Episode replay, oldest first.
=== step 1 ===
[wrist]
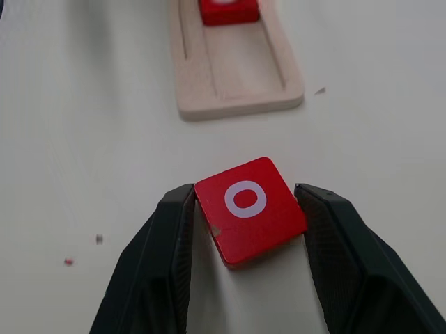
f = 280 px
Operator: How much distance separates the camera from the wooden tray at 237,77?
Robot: Approx. 14.0 cm
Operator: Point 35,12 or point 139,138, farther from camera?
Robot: Point 35,12
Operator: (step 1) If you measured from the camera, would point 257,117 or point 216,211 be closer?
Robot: Point 216,211
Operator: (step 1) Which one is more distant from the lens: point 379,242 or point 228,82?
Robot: Point 228,82
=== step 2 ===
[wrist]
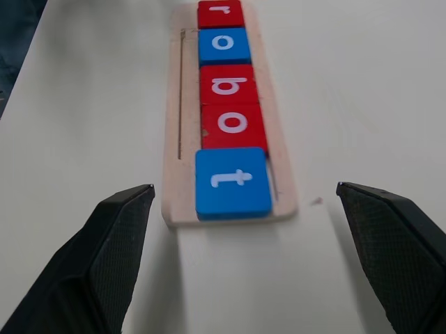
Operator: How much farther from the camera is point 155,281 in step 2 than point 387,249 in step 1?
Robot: 4.5 cm
